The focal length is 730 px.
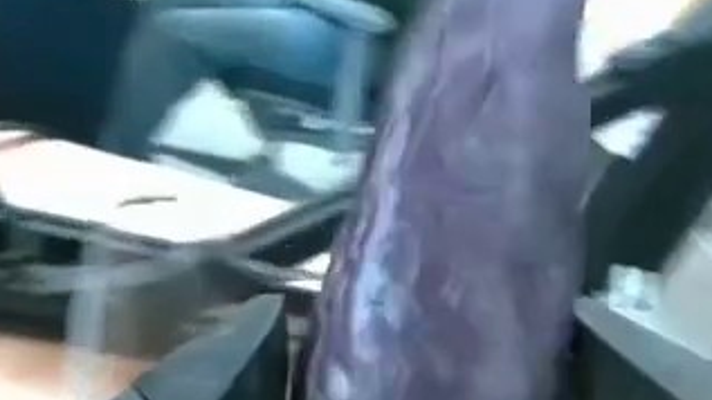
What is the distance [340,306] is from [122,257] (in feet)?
0.904

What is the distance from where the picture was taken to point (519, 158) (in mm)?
85

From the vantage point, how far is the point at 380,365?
8.3cm

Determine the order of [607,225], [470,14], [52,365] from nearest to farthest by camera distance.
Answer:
1. [470,14]
2. [52,365]
3. [607,225]

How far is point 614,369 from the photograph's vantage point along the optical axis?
3.29 inches

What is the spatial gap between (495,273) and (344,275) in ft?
0.059

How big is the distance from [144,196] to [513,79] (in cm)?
33.8

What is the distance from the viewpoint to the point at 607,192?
0.348m

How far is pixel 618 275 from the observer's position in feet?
1.158

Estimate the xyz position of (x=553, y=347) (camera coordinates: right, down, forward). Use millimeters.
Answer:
(23, 17, 85)

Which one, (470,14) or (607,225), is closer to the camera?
(470,14)

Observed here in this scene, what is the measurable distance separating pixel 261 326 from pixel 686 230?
0.313 metres

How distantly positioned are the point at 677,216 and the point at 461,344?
0.995ft

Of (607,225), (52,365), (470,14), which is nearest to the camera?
(470,14)

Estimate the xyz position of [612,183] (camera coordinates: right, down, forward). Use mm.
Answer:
(122, -8, 347)

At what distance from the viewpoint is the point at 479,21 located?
8.8 cm

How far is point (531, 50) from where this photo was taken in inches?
3.42

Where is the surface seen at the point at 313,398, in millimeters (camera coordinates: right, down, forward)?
(-5, 24, 87)

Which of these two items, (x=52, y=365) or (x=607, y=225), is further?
(x=607, y=225)

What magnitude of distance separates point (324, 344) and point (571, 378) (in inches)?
1.29

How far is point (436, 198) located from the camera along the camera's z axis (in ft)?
0.280

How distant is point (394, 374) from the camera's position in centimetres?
8.3
